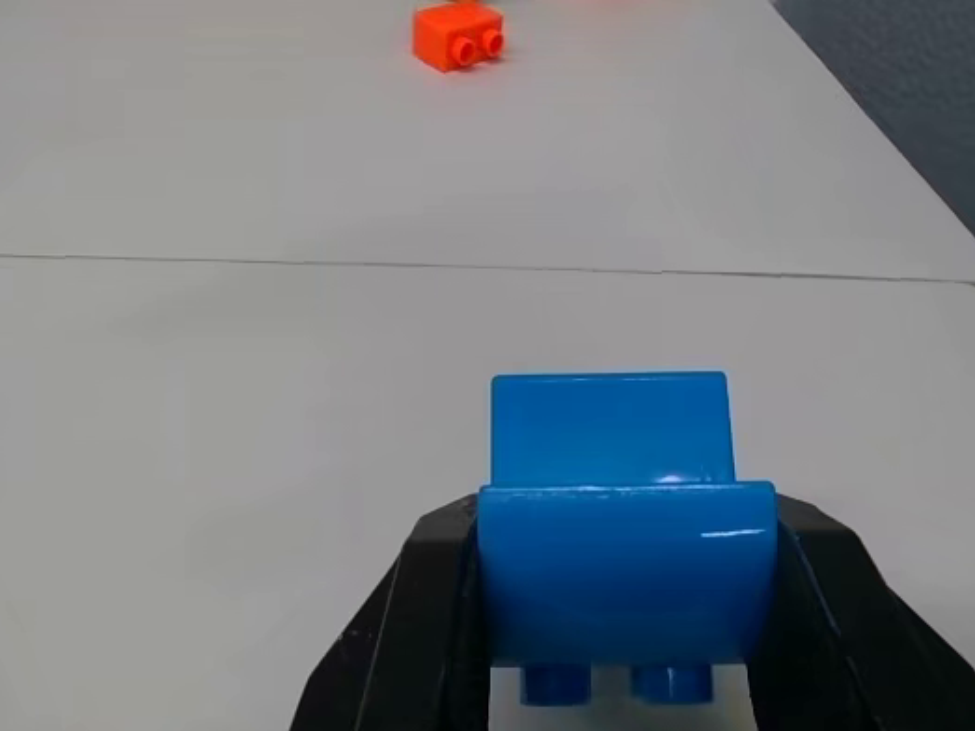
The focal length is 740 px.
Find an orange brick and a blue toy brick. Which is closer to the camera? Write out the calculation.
Orange brick: at (457, 36), depth ≈ 31.5 cm
Blue toy brick: at (627, 541), depth ≈ 7.7 cm
Comparison: 7.7 < 31.5
Closer: blue toy brick
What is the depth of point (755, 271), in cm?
23.3
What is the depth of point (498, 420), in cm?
8.8
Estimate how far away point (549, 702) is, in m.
0.086
